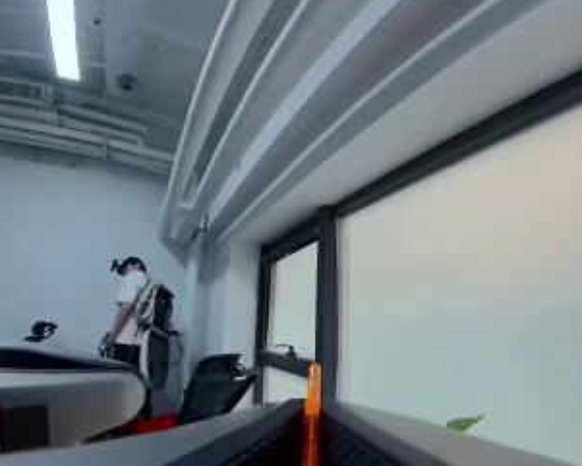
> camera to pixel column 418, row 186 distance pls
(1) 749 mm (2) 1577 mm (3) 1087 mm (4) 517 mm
(3)
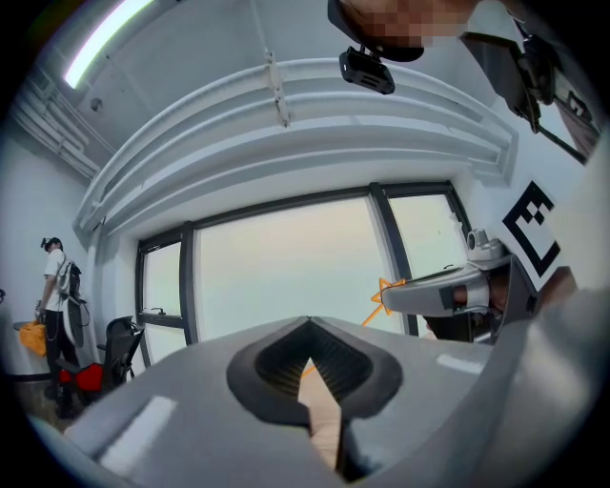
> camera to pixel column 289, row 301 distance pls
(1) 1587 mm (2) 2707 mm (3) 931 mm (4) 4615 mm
(3)
